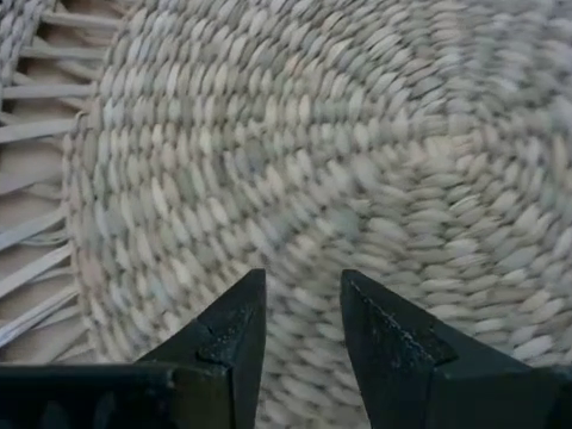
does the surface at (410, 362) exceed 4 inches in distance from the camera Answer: No.
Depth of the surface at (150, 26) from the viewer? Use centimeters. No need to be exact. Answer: Around 14 centimeters.
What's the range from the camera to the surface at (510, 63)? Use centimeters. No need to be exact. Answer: Around 13 centimeters.
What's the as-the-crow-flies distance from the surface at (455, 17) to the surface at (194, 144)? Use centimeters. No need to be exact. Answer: Around 10 centimeters.
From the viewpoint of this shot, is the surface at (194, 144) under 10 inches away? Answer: Yes.
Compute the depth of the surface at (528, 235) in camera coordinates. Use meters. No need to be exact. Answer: Around 0.12 meters.
